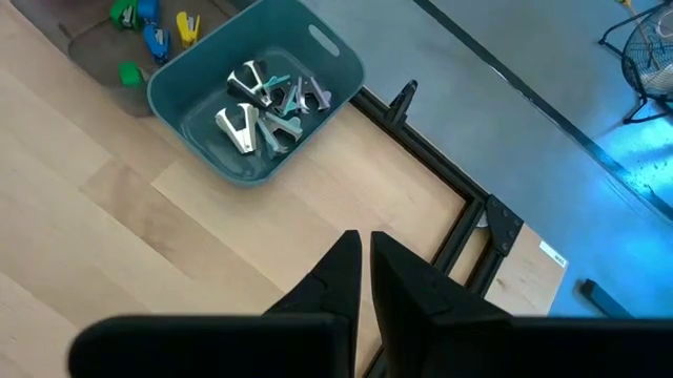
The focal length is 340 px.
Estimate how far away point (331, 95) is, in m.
0.43
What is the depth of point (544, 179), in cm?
164.3
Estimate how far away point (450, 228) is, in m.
0.45
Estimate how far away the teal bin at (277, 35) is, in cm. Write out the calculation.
True size ≈ 20.4 cm
Opposite edges: (191, 147), (318, 20)
Size in the image = √((318 - 191)² + (147 - 20)²) = 180 px
Distance from the camera = focal length × true size / size in the image = 340 × 20.4 / 180 = 38.5 cm
